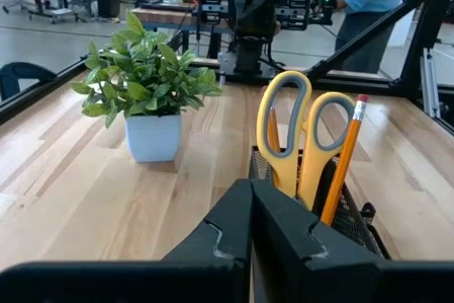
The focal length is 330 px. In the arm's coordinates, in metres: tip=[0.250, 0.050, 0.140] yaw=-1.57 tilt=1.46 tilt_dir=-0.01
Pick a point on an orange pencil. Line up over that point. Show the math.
Orange pencil: pixel (345, 156)
Going straight down, the gripper lands: below the picture
Error right in the picture: about 0.077 m
Error up in the picture: about 0.114 m
Picture right, in the arm's axes = (cos(yaw), sin(yaw)) = (cos(-1.57), sin(-1.57)) = (0.001, -1.000)
Picture up, in the arm's axes = (-sin(yaw), cos(yaw)) = (1.000, 0.001)
Move = error right * picture right + error up * picture up = 0.077 * (0.001, -1.000) + 0.114 * (1.000, 0.001) = (0.114, -0.077) m
New position = tip + move = (0.250, 0.050) + (0.114, -0.077) = (0.364, -0.027) m
Distance to move = sqrt(0.114^2 + (-0.077)^2) = 0.138 m
Lined up before the move (within 0.02 m)? 0.138 >= 0.02, so no
